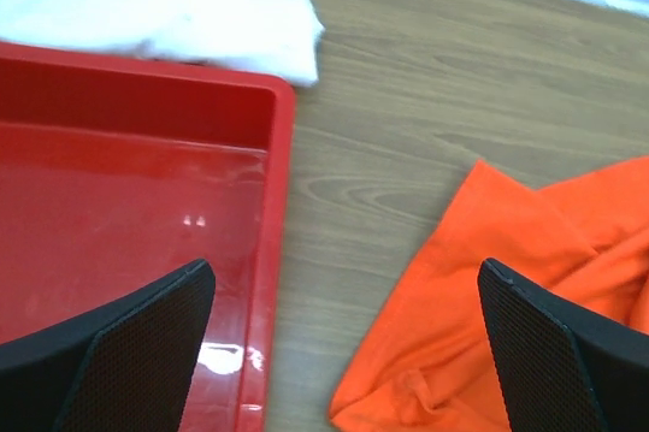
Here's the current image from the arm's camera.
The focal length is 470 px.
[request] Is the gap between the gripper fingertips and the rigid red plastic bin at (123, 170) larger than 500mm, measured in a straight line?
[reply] no
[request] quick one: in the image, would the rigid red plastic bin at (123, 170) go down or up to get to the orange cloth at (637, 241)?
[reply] down
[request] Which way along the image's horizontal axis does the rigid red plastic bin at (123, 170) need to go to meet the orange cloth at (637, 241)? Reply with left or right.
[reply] right
